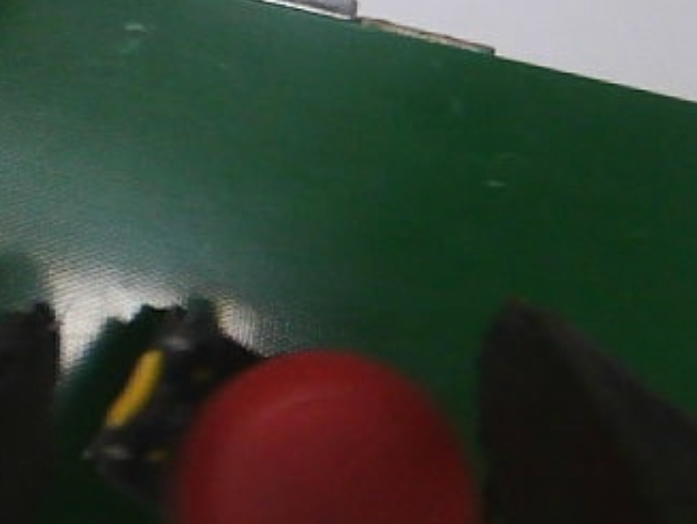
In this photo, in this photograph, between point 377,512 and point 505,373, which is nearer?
point 505,373

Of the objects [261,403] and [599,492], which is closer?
[599,492]

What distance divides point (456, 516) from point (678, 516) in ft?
0.228

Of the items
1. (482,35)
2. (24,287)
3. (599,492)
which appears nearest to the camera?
(599,492)

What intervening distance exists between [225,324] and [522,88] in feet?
0.267

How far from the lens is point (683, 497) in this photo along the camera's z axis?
0.281ft

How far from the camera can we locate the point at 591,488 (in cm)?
10.0

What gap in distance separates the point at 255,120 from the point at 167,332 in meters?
0.045

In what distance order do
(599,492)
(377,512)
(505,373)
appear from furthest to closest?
(377,512)
(505,373)
(599,492)

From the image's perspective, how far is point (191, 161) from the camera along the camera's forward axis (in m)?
0.202

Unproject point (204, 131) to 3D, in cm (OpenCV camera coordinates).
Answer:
(-2.8, -2.5, 20.3)

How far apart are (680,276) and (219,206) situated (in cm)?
10.3

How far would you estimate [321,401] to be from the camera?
0.148 meters

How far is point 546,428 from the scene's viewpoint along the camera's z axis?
0.111m

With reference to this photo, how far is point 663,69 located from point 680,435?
24.4 centimetres

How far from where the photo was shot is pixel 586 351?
0.355ft

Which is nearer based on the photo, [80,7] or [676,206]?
[80,7]

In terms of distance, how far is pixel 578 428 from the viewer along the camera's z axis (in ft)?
0.338

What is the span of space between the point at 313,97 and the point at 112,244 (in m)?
0.050

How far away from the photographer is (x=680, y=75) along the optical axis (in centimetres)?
32.0

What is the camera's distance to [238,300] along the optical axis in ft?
0.671

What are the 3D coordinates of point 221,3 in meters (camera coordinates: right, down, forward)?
(-0.025, -0.051, 0.203)

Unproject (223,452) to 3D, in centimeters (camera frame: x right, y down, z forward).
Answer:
(-1.7, 2.6, 14.6)
